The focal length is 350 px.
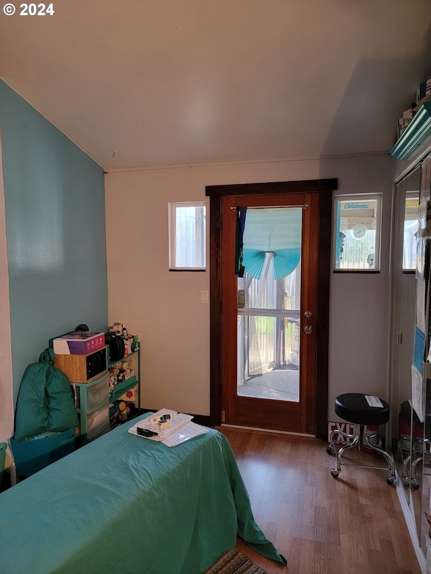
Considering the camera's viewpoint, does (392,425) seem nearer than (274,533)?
No

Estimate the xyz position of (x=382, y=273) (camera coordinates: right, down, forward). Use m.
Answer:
(1.33, -0.11, 2.76)

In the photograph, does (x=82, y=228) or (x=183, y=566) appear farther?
(x=82, y=228)

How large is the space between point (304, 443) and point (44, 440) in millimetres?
1993

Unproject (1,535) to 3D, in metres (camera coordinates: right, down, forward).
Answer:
(-0.75, 0.87, 1.22)

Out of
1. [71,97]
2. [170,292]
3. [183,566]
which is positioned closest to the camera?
[183,566]

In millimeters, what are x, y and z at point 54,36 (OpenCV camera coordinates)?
(-870, -1356, 1874)

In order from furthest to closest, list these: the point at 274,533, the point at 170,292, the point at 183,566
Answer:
the point at 170,292, the point at 274,533, the point at 183,566

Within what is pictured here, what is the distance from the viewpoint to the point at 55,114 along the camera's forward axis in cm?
251

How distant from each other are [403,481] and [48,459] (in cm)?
229

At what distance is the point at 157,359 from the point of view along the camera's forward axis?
3.34m

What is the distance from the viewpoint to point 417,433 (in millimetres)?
1887

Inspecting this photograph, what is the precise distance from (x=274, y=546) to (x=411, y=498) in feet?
2.80

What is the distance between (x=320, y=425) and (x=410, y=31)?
272 centimetres

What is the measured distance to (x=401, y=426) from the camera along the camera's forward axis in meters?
2.33

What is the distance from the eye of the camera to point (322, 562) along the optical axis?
68.7 inches

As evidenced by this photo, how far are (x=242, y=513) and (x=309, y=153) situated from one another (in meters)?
2.56

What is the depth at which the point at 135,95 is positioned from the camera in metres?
2.31

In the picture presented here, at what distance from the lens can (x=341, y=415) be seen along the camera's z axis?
2471mm

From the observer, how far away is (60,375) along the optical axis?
2463 mm

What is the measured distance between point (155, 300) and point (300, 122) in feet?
6.35

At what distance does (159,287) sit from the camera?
328 cm

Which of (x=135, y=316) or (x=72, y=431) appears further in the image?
(x=135, y=316)
